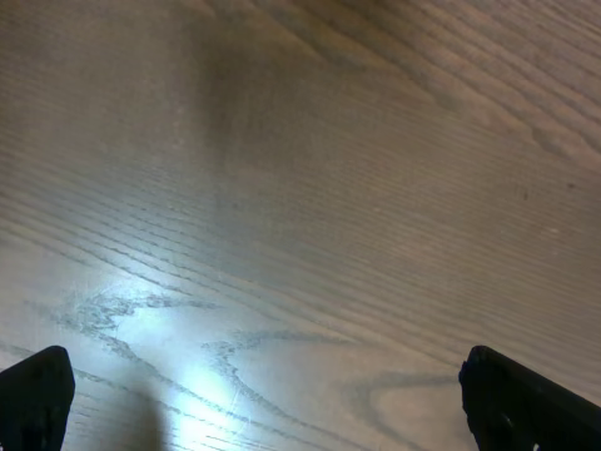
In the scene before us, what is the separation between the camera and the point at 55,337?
0.26 m

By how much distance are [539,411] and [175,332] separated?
247 millimetres

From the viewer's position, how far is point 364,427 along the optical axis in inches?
12.69

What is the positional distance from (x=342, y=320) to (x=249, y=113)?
0.16 metres

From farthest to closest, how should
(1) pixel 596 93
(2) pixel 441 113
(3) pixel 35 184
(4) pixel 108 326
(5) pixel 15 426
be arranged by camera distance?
1. (1) pixel 596 93
2. (2) pixel 441 113
3. (4) pixel 108 326
4. (3) pixel 35 184
5. (5) pixel 15 426

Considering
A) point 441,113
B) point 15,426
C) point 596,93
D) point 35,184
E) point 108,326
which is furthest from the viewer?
point 596,93

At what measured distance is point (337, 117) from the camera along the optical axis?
0.28 metres

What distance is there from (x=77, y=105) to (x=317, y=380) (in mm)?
254

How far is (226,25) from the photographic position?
25.7 centimetres

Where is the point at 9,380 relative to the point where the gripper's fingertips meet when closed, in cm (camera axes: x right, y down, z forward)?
(-4.4, -0.6, -2.5)

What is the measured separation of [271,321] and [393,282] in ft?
0.31

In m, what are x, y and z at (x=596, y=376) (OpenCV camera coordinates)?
(0.246, 0.126, 0.360)

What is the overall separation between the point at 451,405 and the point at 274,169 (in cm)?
23.5

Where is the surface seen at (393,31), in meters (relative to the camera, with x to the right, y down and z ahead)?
(0.063, -0.131, 0.281)

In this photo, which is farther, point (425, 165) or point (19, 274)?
point (425, 165)

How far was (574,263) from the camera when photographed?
0.34 meters

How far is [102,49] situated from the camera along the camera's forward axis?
0.24m

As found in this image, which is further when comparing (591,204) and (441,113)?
(591,204)

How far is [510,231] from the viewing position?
0.32 metres

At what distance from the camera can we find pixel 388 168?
0.968 ft

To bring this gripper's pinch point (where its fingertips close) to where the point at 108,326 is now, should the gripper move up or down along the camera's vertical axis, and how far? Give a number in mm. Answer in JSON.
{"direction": "down", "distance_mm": 36}

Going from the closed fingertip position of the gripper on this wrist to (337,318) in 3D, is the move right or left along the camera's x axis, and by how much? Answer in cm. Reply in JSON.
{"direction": "right", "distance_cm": 3.6}

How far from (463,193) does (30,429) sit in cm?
29.8

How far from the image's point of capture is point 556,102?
31.5cm

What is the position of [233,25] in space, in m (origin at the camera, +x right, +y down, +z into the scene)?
(-0.043, -0.129, 0.258)

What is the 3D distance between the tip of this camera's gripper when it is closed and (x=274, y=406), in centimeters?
23.3

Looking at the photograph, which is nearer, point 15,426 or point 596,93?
point 15,426
